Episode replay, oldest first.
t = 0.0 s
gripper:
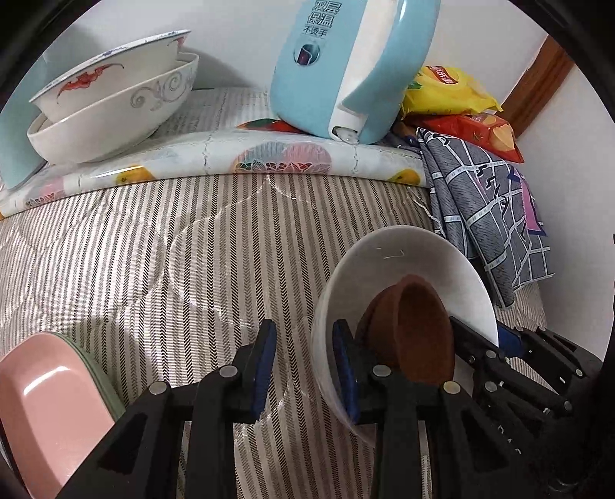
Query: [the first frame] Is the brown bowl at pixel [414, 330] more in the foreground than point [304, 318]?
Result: yes
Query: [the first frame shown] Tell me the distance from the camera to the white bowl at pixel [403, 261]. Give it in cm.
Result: approximately 13.4 cm
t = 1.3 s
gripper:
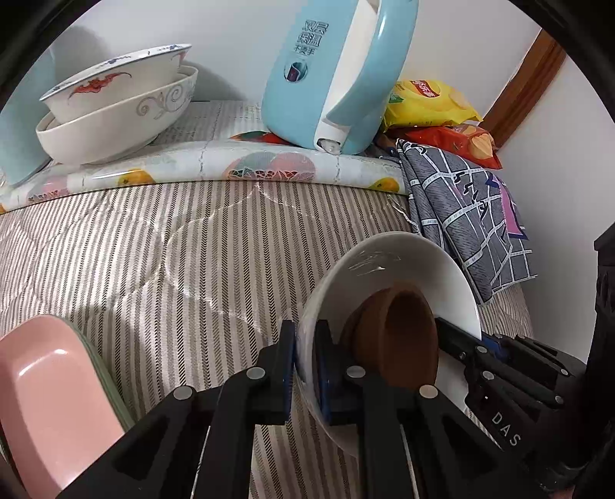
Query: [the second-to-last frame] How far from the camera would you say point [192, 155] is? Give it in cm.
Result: approximately 15.0 cm
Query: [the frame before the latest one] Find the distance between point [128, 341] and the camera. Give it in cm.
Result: approximately 11.3 cm
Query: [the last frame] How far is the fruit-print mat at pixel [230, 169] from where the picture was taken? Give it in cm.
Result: approximately 18.0 cm
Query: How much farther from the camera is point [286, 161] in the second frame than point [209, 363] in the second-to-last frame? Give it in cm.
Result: 6.8 cm
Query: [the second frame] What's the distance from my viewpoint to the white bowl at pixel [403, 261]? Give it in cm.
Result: approximately 13.1 cm
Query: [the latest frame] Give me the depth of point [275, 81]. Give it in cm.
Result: approximately 19.0 cm
